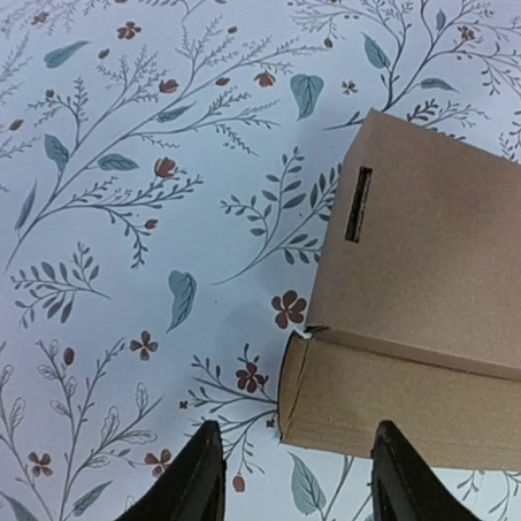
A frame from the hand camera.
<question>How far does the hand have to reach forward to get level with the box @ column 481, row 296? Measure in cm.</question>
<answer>roughly 5.2 centimetres</answer>
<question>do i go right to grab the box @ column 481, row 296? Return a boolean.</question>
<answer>true</answer>
